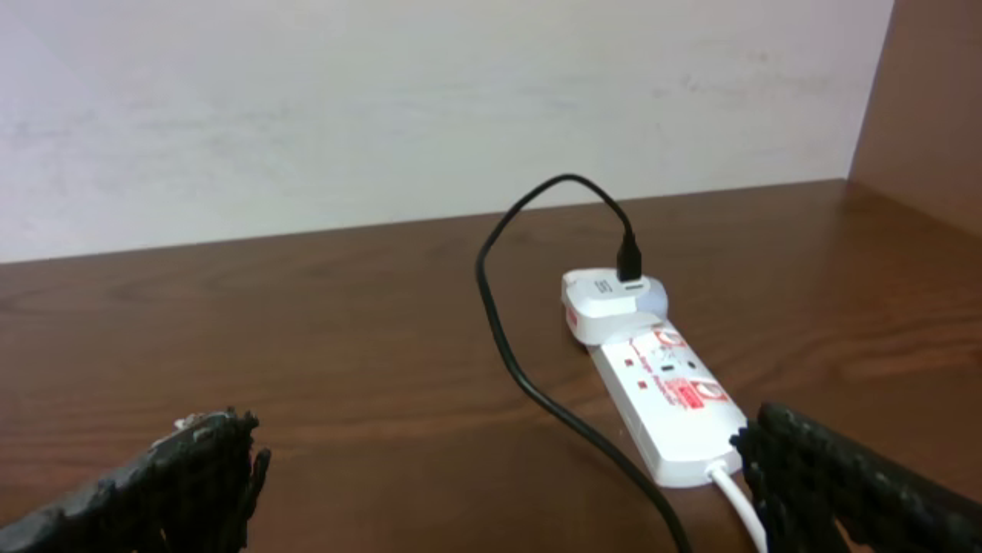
Q1. how much do we shift the wrist sideways to center the fingers on the white power-strip socket at (683, 417)
Use mm. Roughly is fine.
A1. Right 116 mm

Q2. The white power-strip socket at (683, 417): how far in front of the fingers, along the direction the hand points (mm)? Roughly is fine.
A2. 161 mm

